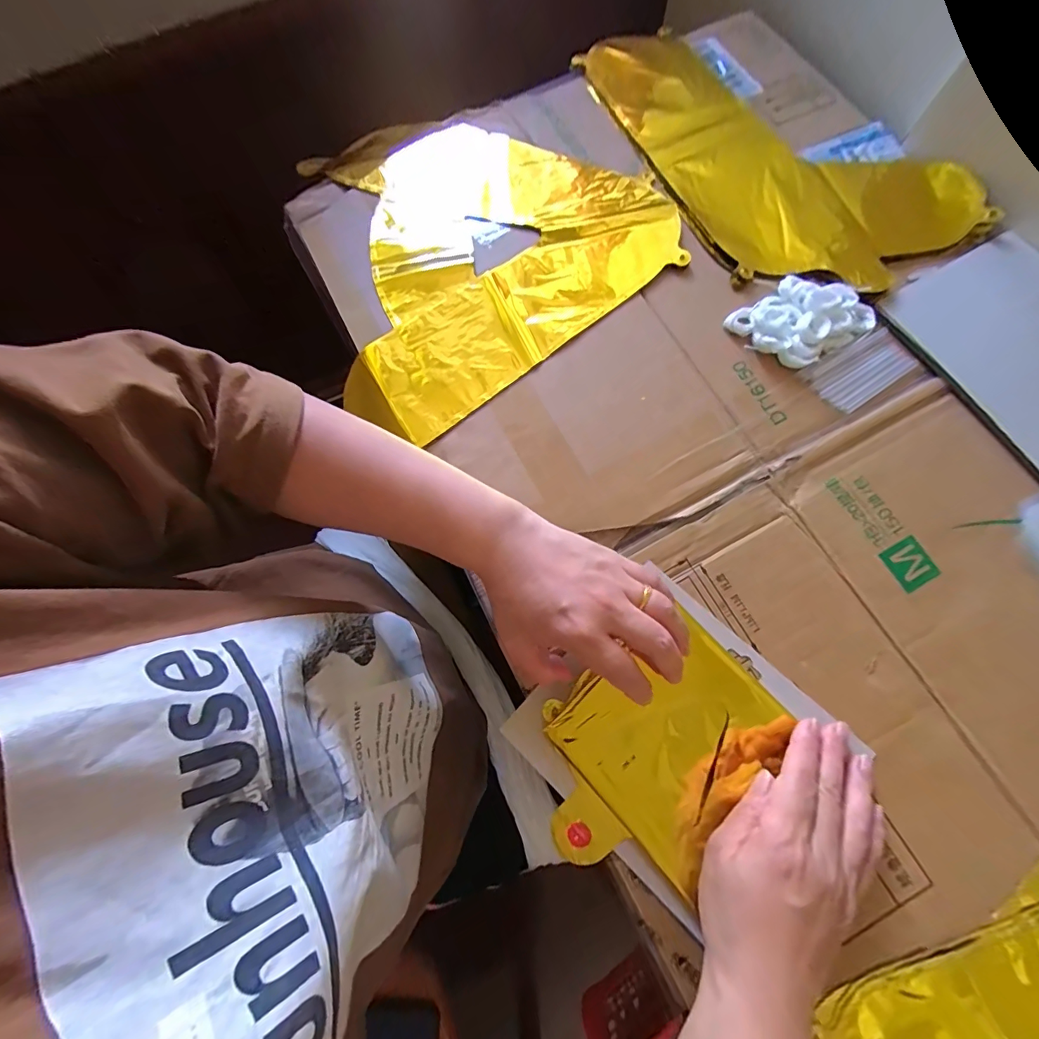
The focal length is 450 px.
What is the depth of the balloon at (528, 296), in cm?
42.5
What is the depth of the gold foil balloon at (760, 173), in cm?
45.4
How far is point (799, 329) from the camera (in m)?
0.38
